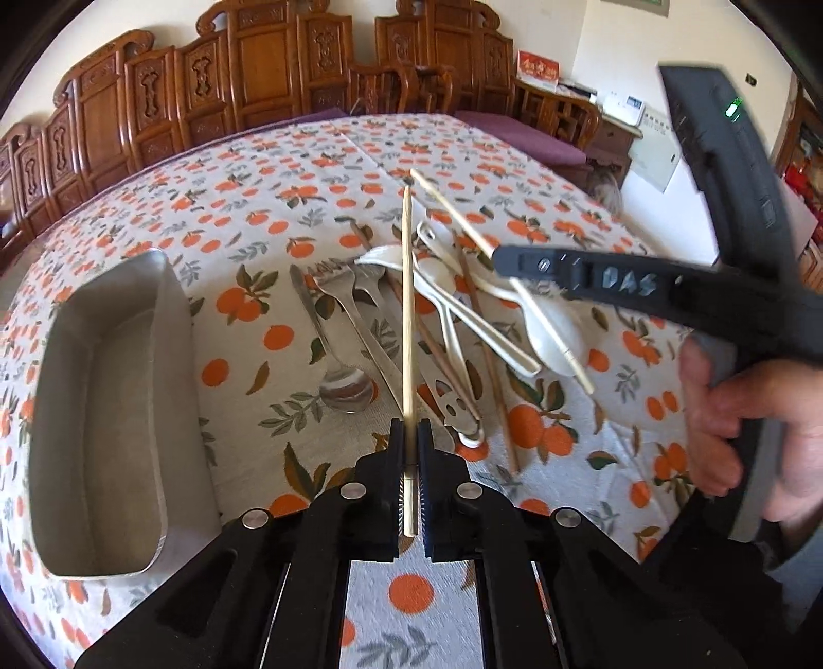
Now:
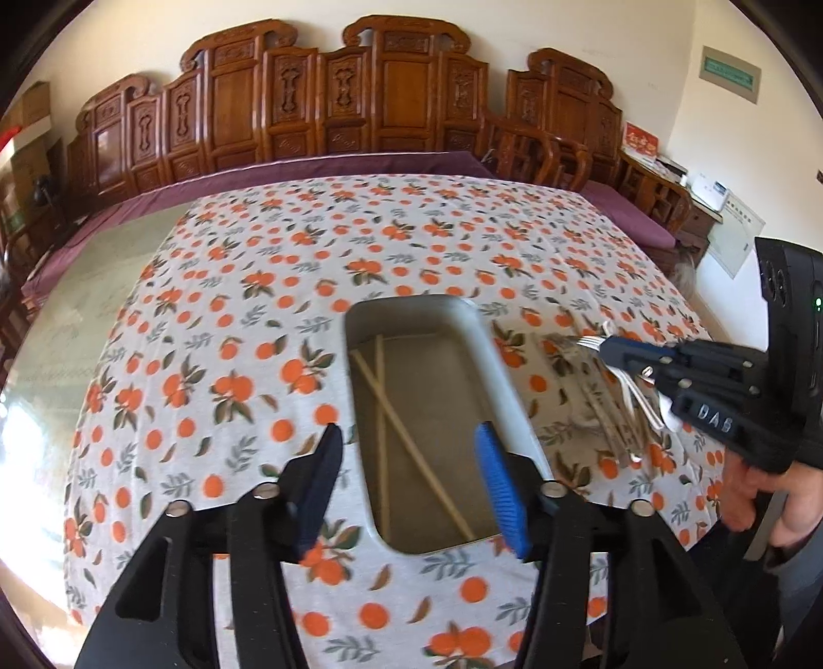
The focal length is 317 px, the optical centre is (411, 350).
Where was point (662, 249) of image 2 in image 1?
[572, 167]
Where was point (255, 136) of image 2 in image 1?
[124, 149]
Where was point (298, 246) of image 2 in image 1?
[97, 250]
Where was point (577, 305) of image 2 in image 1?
[387, 217]
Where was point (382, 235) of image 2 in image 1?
[170, 210]
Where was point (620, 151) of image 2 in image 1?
[514, 79]
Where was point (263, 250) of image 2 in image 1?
[74, 265]
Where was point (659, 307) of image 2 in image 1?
[542, 204]
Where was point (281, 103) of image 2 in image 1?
[144, 109]
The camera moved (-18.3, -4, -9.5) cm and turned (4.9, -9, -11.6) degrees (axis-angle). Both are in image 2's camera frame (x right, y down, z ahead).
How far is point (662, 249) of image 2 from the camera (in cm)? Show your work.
Same point in image 1: (572, 167)
Lens distortion: too large to triangulate
Estimated depth ≈ 94.1 cm
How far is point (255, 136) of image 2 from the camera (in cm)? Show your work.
Same point in image 1: (124, 149)
Lens distortion: too large to triangulate
Estimated depth ≈ 94.1 cm
